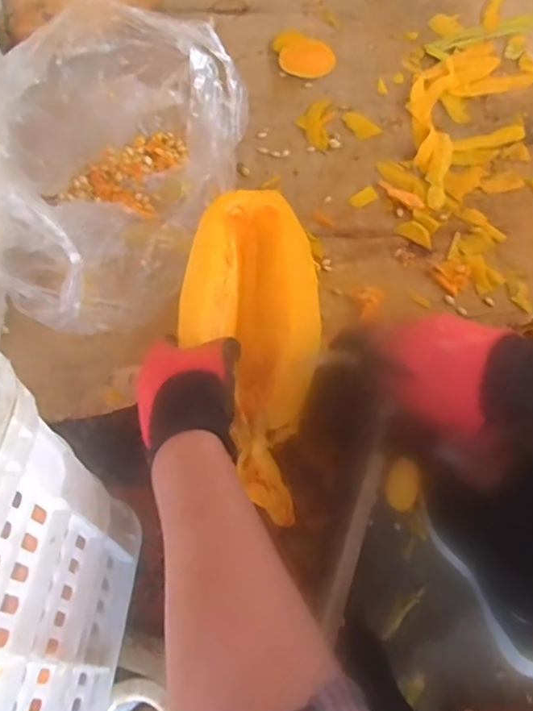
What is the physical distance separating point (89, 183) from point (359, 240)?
0.982ft

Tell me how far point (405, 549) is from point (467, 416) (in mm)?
491

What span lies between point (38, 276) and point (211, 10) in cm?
52.5

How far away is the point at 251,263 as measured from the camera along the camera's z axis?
1.774ft

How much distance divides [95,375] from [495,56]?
65.1 cm

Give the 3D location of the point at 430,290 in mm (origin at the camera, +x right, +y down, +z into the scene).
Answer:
(170, -68, 570)

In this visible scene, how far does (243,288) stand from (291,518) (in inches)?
8.73

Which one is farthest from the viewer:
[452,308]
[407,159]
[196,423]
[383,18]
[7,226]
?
[383,18]

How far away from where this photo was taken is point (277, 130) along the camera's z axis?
0.65 m

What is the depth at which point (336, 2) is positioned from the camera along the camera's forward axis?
2.479 ft

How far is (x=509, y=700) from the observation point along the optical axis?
0.73 meters

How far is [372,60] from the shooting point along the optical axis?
714mm

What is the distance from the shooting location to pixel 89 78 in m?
0.56

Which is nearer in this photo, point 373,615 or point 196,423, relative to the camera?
point 196,423

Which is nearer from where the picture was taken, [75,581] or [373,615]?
[75,581]

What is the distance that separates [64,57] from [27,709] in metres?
0.53

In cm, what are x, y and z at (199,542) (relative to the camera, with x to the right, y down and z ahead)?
(-3.7, 10.2, 31.9)

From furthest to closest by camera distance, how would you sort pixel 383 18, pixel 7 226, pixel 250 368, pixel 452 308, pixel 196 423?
pixel 383 18 > pixel 452 308 > pixel 250 368 > pixel 7 226 > pixel 196 423

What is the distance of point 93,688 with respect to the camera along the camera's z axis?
463 millimetres

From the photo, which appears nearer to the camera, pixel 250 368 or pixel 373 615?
pixel 250 368

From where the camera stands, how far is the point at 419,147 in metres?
0.65

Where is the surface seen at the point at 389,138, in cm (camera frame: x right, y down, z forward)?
(15.0, -26.5, 65.5)

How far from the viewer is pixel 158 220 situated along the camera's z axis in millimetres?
573
